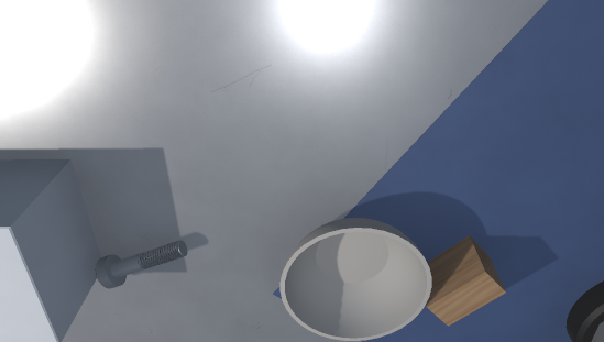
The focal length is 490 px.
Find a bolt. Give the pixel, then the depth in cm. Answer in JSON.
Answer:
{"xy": [119, 267], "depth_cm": 33.5}

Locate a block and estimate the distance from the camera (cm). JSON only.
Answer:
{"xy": [462, 282], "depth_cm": 30.8}

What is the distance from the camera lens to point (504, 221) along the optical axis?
328mm

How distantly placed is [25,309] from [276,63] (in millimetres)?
199

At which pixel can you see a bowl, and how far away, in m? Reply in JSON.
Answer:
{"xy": [355, 280], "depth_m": 0.351}

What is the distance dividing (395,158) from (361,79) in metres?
0.056

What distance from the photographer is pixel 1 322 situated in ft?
0.922

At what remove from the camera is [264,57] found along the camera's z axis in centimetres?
27.8

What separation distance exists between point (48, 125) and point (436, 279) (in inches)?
10.48

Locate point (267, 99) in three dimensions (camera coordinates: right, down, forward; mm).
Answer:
(-20, -42, 290)

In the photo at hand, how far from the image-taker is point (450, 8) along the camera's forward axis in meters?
0.263

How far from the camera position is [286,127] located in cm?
29.8

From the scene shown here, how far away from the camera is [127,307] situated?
0.375 meters

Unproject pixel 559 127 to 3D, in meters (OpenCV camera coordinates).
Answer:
(0.155, -0.026, 0.293)

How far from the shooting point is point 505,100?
0.939 ft

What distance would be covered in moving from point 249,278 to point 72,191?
13.4cm

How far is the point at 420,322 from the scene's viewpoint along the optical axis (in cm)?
37.6
